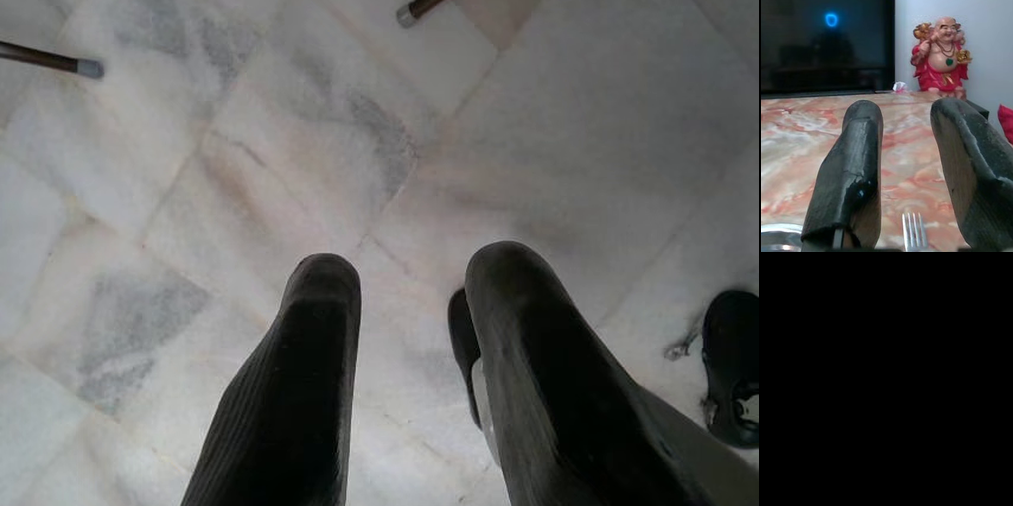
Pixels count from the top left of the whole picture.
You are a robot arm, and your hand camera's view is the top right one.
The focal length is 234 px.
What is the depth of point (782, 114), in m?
0.675
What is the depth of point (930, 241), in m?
0.246
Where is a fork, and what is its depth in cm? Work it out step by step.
Position in the image: (914, 229)
Opposite edges: (903, 233), (925, 231)
Apparent size = √((925 − 903)² + (233 − 231)²) = 22 px
True size ≈ 2.4 cm
Depth = focal length × true size / apparent size = 234 × 2.4 / 22 = 25.5 cm
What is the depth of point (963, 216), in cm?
7.4
